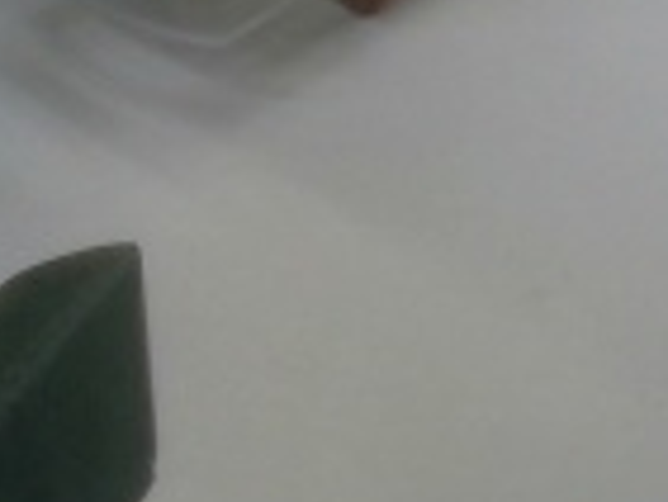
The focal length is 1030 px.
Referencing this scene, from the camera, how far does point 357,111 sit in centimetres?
29.9

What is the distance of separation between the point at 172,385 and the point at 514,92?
0.127 m

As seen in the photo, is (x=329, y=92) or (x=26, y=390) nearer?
(x=26, y=390)

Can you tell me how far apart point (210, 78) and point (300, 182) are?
0.214 feet

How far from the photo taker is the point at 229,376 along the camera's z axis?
0.771 ft

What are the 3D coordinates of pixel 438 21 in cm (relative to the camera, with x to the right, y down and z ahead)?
(3.4, -7.3, 32.6)

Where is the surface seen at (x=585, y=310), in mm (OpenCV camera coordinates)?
(57, 13, 228)

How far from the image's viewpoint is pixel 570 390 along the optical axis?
212 millimetres

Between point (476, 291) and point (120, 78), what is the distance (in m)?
0.155

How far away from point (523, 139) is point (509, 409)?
90 millimetres

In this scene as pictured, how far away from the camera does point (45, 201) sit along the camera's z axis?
0.974ft

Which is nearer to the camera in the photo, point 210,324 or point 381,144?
point 210,324

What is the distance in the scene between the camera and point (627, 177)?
0.256 metres

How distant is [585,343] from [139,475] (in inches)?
5.68

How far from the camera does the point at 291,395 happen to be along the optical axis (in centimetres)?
22.8

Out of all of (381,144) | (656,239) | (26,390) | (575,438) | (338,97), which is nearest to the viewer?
(26,390)

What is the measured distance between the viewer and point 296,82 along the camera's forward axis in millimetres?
316

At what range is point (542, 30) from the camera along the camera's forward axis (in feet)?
1.018

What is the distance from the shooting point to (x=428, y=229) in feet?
0.843

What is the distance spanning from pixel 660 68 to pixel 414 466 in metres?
0.146

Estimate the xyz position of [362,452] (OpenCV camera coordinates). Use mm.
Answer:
(6, 41, 213)

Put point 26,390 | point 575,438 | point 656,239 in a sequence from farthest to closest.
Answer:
point 656,239, point 575,438, point 26,390

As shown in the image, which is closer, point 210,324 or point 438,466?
point 438,466
